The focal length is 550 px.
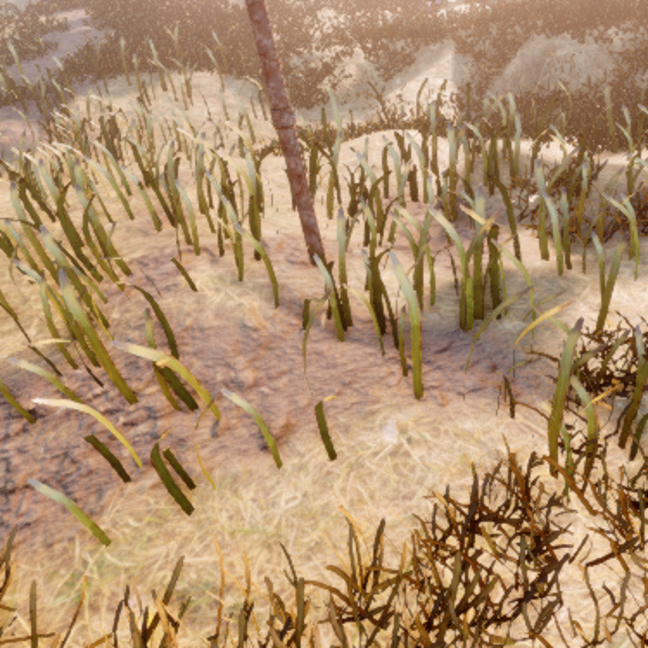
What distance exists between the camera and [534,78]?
11.2 metres

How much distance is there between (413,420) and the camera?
12.5 feet

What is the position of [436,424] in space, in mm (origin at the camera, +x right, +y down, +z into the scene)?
(783, 679, 3763)

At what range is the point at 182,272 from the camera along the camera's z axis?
16.4 ft

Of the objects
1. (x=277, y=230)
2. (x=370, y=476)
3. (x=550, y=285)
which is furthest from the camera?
(x=277, y=230)

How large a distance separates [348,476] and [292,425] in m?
0.64

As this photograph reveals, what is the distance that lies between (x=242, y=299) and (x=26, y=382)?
1.83 metres

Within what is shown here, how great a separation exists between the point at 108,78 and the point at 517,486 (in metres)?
14.6

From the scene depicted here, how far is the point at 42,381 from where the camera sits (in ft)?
16.0

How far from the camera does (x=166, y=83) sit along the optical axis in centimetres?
1393

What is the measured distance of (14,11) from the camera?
22600mm

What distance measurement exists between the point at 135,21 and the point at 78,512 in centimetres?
1887

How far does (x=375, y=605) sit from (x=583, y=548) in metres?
1.10

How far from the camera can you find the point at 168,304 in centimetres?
515

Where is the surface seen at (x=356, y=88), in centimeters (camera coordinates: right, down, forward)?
(81, -555, 1272)

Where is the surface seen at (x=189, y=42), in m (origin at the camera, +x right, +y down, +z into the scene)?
(-3.53, -7.56, 14.92)

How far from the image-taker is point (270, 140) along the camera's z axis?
11.9 metres

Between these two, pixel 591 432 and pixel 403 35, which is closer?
pixel 591 432

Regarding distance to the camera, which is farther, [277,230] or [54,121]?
[54,121]

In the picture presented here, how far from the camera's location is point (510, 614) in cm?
259

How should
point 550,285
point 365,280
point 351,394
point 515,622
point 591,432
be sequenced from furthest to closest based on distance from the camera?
point 365,280 > point 550,285 > point 351,394 > point 591,432 > point 515,622

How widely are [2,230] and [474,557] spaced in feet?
19.0

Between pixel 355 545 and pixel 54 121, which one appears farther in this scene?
pixel 54 121
